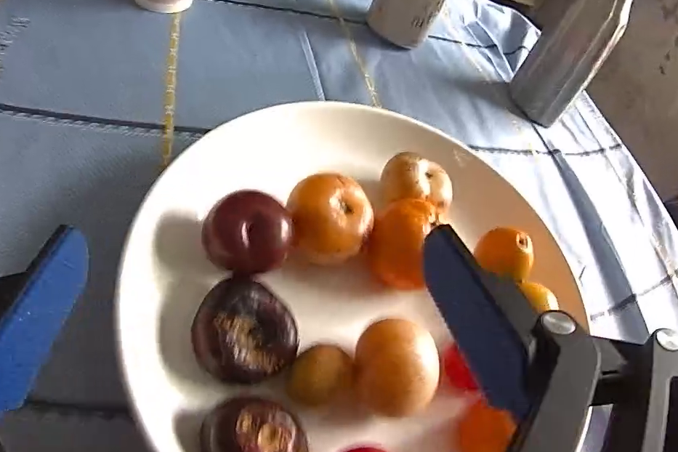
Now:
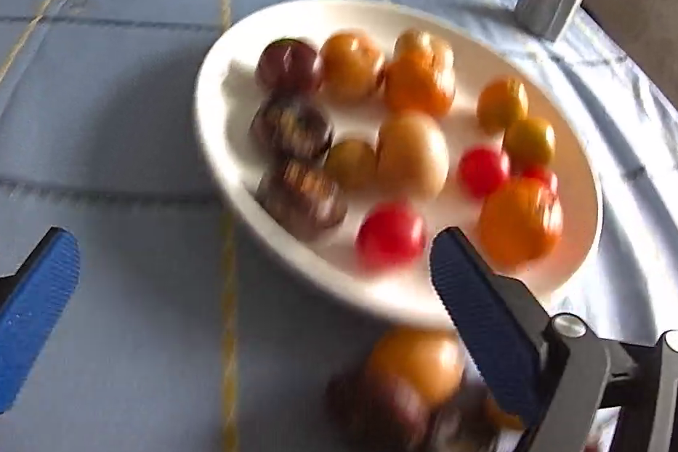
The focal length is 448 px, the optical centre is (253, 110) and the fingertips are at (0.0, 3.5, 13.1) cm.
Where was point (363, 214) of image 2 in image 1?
out of view
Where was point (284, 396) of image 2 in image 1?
out of view
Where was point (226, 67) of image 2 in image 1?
[164, 219]
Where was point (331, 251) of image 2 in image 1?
out of view
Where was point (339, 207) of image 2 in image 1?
out of view
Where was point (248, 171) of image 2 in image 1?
[187, 396]
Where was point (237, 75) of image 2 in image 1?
[179, 232]
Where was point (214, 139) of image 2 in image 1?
[139, 362]
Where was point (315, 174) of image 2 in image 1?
[273, 425]
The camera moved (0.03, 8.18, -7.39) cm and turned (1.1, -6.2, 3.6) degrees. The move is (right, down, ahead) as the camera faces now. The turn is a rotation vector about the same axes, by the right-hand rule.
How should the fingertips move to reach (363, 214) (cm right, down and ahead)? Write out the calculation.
Match in image 1: out of view, so can't triangulate
Depth by eye ≈ 21.6 cm
Right of the camera ≈ 5.5 cm
Down from the camera ≈ 5.2 cm
From the fingertips = (right, down, depth) - fingertips = (5.5, 5.2, 21.6) - (0.0, 3.5, 13.1) = (5.5, 1.7, 8.5) cm
Is that point where the fingertips would close? no
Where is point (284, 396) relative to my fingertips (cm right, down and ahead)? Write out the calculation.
Match in image 1: out of view, so can't triangulate
Depth by eye ≈ 15.4 cm
Right of the camera ≈ 1.2 cm
Down from the camera ≈ 11.5 cm
From the fingertips = (right, down, depth) - fingertips = (1.2, 11.5, 15.4) - (0.0, 3.5, 13.1) = (1.2, 8.0, 2.3) cm
Is that point where the fingertips would close? no
